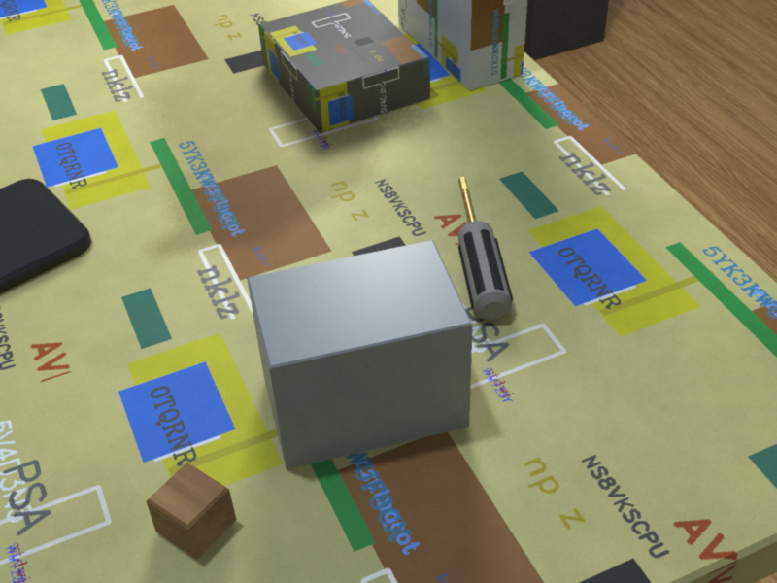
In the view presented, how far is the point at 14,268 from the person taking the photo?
48.5 cm

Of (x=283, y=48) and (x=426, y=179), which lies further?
(x=283, y=48)

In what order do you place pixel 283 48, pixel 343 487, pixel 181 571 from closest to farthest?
pixel 181 571 < pixel 343 487 < pixel 283 48

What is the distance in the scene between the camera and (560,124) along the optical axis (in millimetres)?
570

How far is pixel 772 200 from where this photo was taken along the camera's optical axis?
5.817ft

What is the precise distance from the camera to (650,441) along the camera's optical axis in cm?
40.9

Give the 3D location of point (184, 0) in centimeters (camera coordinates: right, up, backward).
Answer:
(-13.6, 19.4, -68.9)

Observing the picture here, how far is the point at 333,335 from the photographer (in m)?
0.37

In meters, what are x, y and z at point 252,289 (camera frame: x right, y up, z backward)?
(-0.052, 0.001, -0.394)

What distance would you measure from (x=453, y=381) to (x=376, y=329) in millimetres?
41

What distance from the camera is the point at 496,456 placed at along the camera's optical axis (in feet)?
1.33

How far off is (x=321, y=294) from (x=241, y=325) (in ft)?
0.28

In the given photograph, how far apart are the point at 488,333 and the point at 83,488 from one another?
181 mm

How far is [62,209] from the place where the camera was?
517 mm

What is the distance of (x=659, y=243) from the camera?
495 mm

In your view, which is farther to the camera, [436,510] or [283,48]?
[283,48]

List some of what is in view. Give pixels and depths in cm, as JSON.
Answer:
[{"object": "box", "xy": [344, 63], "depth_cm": 57.2}, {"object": "cube", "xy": [191, 510], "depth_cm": 36.7}]

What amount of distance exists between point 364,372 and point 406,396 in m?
0.02
